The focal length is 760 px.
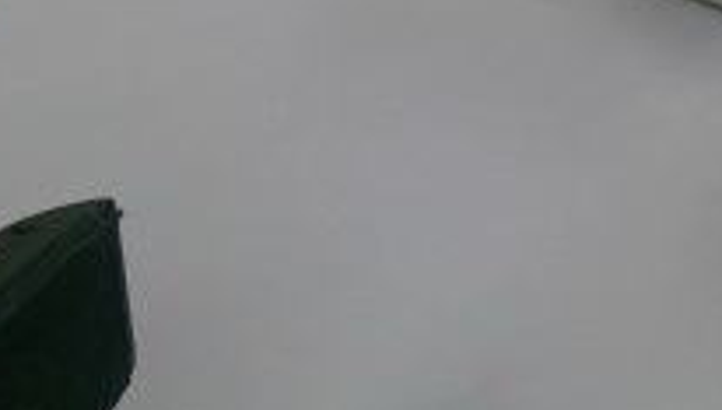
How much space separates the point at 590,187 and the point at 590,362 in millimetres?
77

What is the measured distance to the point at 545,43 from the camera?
33.5 centimetres

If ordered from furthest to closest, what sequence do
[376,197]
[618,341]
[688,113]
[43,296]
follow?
[688,113], [376,197], [618,341], [43,296]

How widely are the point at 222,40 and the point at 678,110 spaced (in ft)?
0.640

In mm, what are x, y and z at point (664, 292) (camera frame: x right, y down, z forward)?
(93, 27, 228)

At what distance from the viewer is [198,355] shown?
0.212 metres

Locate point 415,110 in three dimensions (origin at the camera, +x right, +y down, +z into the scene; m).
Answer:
(0.022, -0.037, 0.296)

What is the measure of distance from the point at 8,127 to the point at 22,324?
0.238 meters

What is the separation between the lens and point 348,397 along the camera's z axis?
20.2cm

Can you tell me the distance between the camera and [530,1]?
0.365 m

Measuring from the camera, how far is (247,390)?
8.03 inches

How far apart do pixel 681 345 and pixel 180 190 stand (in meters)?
0.166

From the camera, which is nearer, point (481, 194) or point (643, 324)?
point (643, 324)

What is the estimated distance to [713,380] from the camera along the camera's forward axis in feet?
0.674

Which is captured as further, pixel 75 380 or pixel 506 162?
pixel 506 162

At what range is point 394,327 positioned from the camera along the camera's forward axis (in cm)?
21.9

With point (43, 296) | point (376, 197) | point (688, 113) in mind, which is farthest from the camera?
point (688, 113)

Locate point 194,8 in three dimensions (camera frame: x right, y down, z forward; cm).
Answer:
(-7.6, -9.1, 35.2)

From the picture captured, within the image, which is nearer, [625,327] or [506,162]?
[625,327]

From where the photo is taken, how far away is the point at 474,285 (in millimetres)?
230

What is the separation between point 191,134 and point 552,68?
15.3 cm

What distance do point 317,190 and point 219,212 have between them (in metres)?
0.033

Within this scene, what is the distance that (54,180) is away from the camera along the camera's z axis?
264 mm
